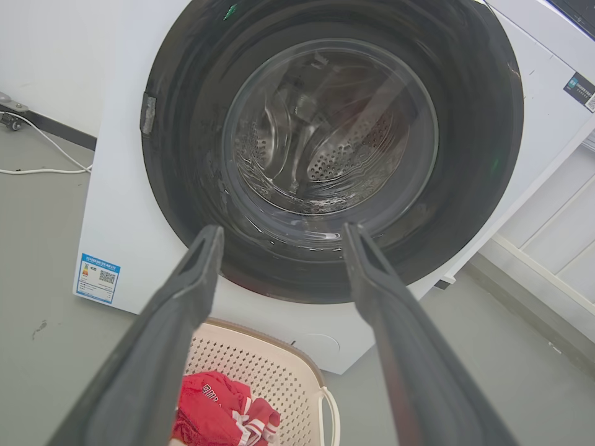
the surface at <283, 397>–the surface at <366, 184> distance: 43.9 centimeters
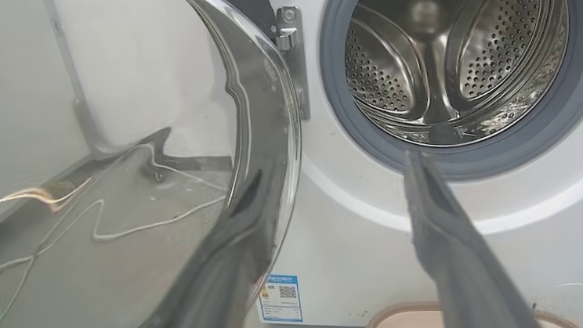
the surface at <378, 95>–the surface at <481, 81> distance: 14.0 centimeters
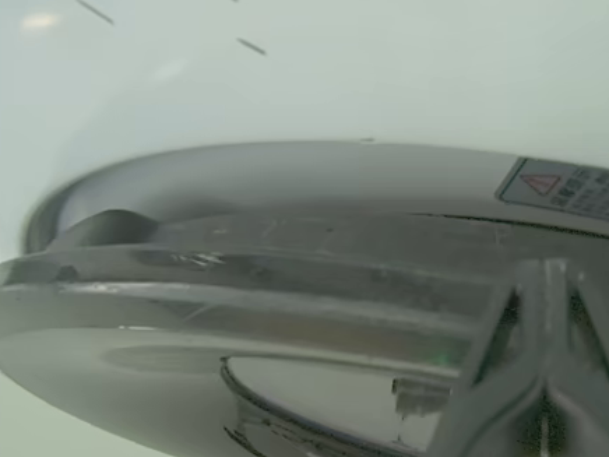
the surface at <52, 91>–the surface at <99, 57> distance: 2.5 centimeters
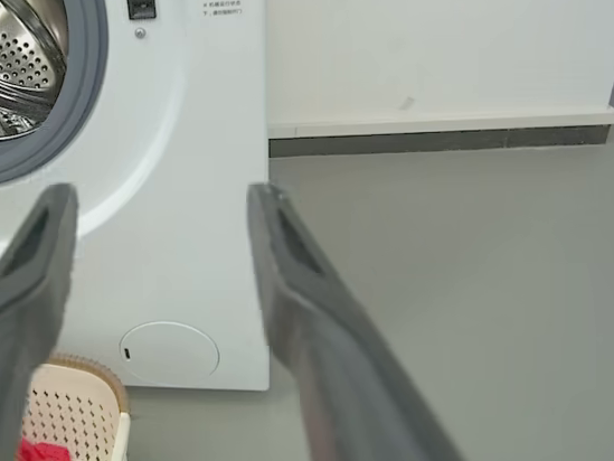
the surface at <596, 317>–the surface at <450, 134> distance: 45.4 centimeters
